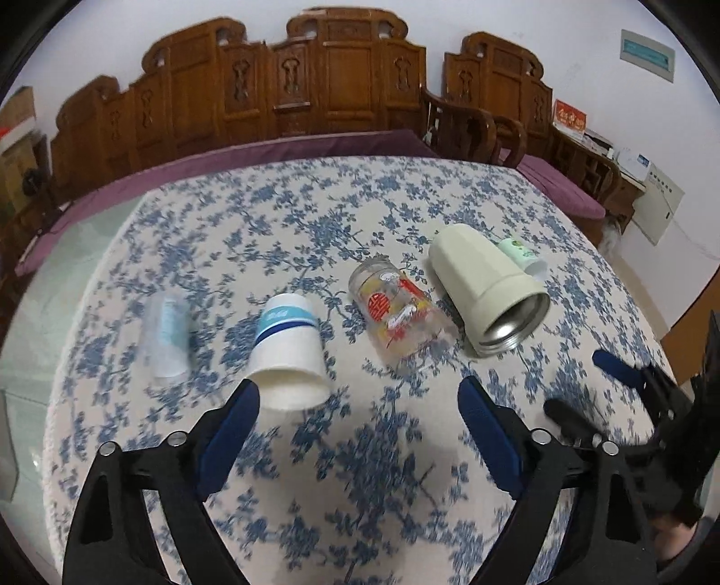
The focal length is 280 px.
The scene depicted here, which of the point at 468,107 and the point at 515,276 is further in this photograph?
the point at 468,107

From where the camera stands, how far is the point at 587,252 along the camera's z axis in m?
0.41

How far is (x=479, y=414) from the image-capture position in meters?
0.10

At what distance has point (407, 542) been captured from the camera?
0.15 m

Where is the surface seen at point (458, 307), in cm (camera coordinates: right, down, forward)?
(9.7, 0.1, 26.0)

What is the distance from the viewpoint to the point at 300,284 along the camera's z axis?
315 millimetres

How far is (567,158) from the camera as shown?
997 millimetres

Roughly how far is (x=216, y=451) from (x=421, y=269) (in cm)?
30.9

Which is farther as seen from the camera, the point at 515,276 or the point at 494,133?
the point at 494,133

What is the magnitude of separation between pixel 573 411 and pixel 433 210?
381 millimetres

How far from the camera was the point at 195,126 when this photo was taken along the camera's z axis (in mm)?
873

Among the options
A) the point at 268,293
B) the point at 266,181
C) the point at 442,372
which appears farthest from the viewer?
the point at 266,181

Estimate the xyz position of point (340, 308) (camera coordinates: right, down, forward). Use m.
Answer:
(-0.020, 0.003, 0.295)

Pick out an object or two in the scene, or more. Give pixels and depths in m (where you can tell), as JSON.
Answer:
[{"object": "floral tablecloth", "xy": [360, 450], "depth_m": 0.204}, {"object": "clear plastic cup", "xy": [165, 333]}, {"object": "printed glass", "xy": [401, 315]}, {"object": "cream steel-lined mug", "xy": [486, 288], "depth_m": 0.224}, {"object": "small white yogurt cup", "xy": [524, 257], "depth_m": 0.290}]

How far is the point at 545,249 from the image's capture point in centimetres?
39.4

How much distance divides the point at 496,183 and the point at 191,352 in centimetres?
66.7

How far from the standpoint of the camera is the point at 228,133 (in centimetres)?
93.5

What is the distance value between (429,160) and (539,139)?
112.8 centimetres
